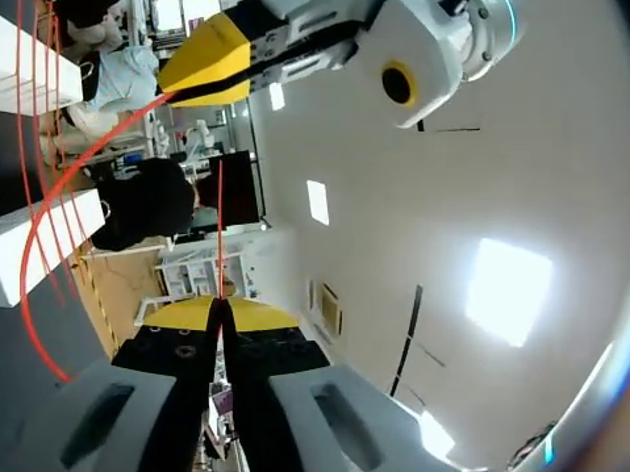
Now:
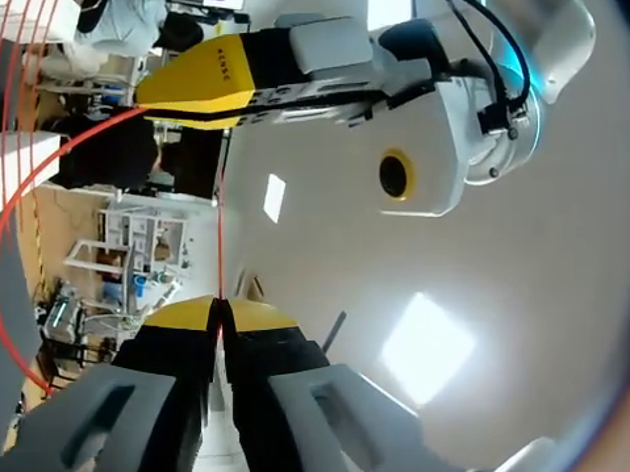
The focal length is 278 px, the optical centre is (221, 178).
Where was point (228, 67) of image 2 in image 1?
[222, 34]
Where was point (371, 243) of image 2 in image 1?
[423, 210]
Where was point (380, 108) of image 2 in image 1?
[360, 36]
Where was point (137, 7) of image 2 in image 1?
[129, 61]
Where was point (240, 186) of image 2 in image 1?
[282, 202]
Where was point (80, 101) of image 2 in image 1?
[105, 169]
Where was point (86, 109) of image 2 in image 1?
[112, 174]
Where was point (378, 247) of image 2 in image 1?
[431, 211]
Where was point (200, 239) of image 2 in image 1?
[261, 266]
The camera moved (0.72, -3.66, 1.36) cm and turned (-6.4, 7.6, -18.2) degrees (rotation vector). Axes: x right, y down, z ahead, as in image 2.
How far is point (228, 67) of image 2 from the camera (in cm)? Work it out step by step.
Match in image 1: (222, 34)
Lens distortion: too large to triangulate
Depth ≈ 9.8 cm
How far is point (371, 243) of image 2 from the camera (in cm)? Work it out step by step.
Match in image 1: (423, 210)
Lens distortion: too large to triangulate
Depth ≈ 191.6 cm
